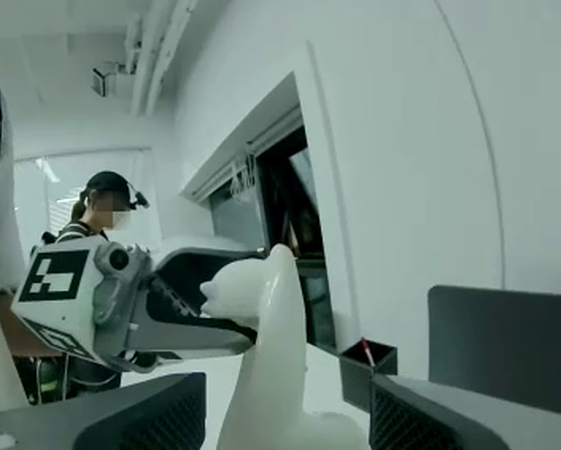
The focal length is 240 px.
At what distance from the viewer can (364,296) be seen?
73.6cm

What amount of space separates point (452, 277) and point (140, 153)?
2647mm

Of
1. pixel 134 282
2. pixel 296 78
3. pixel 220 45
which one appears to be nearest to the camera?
pixel 134 282

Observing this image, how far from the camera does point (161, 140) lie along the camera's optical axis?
231.9cm

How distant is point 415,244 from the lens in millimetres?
587

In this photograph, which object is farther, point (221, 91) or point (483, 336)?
point (221, 91)

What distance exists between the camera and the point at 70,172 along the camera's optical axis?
1.866m

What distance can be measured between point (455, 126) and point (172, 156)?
8.122ft

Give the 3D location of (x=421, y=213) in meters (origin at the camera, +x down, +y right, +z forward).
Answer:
(-0.034, 0.363, 0.566)

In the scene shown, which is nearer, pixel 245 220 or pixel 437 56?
pixel 437 56

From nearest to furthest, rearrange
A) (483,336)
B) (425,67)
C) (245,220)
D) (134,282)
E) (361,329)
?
(134,282), (483,336), (425,67), (361,329), (245,220)

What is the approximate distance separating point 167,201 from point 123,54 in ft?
5.494

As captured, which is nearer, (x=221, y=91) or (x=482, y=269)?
(x=482, y=269)

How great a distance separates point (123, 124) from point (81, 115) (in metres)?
0.451

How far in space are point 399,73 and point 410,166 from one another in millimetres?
257

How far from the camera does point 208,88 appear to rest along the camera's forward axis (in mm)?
1570

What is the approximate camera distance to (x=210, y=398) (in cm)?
48.2

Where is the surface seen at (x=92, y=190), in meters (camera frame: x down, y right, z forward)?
(-0.148, -0.718, 0.794)

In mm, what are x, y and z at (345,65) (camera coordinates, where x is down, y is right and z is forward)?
(-516, 205, 695)

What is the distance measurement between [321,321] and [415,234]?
88.0cm

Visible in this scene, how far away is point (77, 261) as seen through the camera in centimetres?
15.6

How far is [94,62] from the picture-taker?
1907mm

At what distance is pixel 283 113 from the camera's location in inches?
46.00
